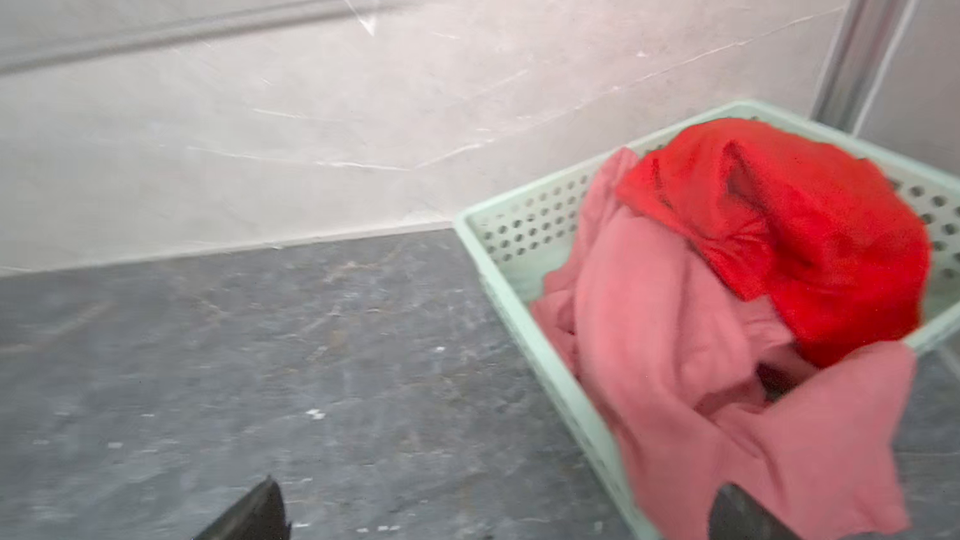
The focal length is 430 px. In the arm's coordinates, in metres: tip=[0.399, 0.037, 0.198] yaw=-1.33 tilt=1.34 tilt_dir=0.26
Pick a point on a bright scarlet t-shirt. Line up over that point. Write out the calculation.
Bright scarlet t-shirt: pixel (788, 231)
Going straight down, the gripper lands: below the picture
Gap right in the picture ≈ 0.182 m
Gap up in the picture ≈ 0.180 m
Picture right, in the arm's axes = (cos(yaw), sin(yaw)) = (cos(-1.33), sin(-1.33)) = (0.238, -0.971)
Picture up, in the arm's axes = (-sin(yaw), cos(yaw)) = (0.971, 0.238)
Move = gap right · picture right + gap up · picture up = 0.182 · (0.238, -0.971) + 0.180 · (0.971, 0.238) = (0.218, -0.134) m
Goal = tip + move = (0.399, 0.037) + (0.218, -0.134) = (0.617, -0.097) m
Length of the move = √(0.218² + (-0.134)²) = 0.256 m
Lined up already (within 0.02 m)? 0.256 ≥ 0.02, so no
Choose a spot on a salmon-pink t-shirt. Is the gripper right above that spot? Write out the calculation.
Salmon-pink t-shirt: pixel (677, 349)
Going straight down, the gripper lands: below the picture
Gap right in the picture ≈ 0.091 m
Gap up in the picture ≈ 0.112 m
Picture right, in the arm's axes = (cos(yaw), sin(yaw)) = (cos(-1.33), sin(-1.33)) = (0.238, -0.971)
Picture up, in the arm's axes = (-sin(yaw), cos(yaw)) = (0.971, 0.238)
Move = gap right · picture right + gap up · picture up = 0.091 · (0.238, -0.971) + 0.112 · (0.971, 0.238) = (0.130, -0.062) m
Goal = tip + move = (0.399, 0.037) + (0.130, -0.062) = (0.529, -0.025) m
Length of the move = √(0.130² + (-0.062)²) = 0.144 m
Lined up (within 0.02 m)? 0.144 ≥ 0.02, so no
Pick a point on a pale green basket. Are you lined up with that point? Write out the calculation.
Pale green basket: pixel (511, 224)
Going straight down, the gripper lands: below the picture
Gap right in the picture ≈ 0.000 m
Gap up in the picture ≈ 0.276 m
Picture right, in the arm's axes = (cos(yaw), sin(yaw)) = (cos(-1.33), sin(-1.33)) = (0.238, -0.971)
Picture up, in the arm's axes = (-sin(yaw), cos(yaw)) = (0.971, 0.238)
Move = gap right · picture right + gap up · picture up = 0.000 · (0.238, -0.971) + 0.276 · (0.971, 0.238) = (0.268, 0.066) m
Goal = tip + move = (0.399, 0.037) + (0.268, 0.066) = (0.667, 0.103) m
Length of the move = √(0.268² + 0.066²) = 0.276 m
Lined up (within 0.02 m)? 0.276 ≥ 0.02, so no
